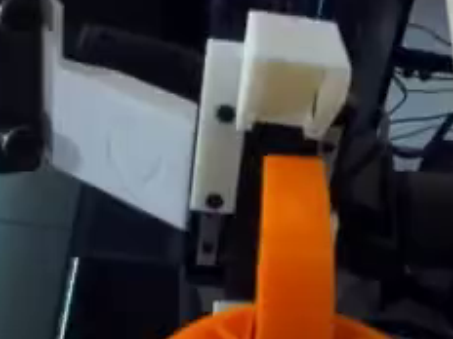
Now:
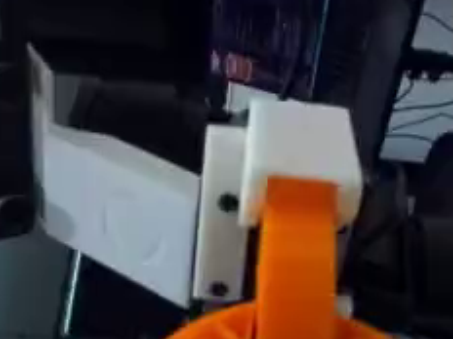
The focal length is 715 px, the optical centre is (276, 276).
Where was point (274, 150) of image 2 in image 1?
[269, 56]
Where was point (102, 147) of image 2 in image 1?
[108, 77]
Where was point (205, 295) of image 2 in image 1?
[201, 207]
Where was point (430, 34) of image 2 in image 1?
[421, 41]
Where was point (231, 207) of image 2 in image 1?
[228, 117]
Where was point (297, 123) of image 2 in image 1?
[292, 35]
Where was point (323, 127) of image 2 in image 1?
[308, 36]
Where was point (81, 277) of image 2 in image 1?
[75, 289]
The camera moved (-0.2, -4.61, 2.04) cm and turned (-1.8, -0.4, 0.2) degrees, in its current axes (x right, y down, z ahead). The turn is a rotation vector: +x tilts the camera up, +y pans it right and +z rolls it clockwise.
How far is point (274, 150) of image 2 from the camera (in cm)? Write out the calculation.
Match in image 1: (269, 56)
Lens distortion: small
Without the rotation = (269, 56) rotated by (1.8, 0.4, -0.2) degrees = (273, 31)
Parallax in y = 31 - 150 = -119 px
Pixels from centre = 31 - 276 = -245 px
Depth = (focal length * move down - pixels from centre * move ahead) / parallax = (715 * (-4.61) - (-245) * 2.04) / (-119) = (-3296.15 - (-499.8)) / (-119) = -2796.35 / (-119) = 23.5 cm
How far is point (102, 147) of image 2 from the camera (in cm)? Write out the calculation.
Match in image 1: (108, 77)
Lens distortion: small
Without the rotation = (108, 77) rotated by (1.8, 0.4, -0.2) degrees = (111, 54)
Parallax in y = 54 - 147 = -93 px
Pixels from centre = 54 - 276 = -222 px
Depth = (focal length * move down - pixels from centre * move ahead) / parallax = (715 * (-4.61) - (-222) * 2.04) / (-93) = (-3296.15 - (-452.88)) / (-93) = -2843.27 / (-93) = 30.6 cm
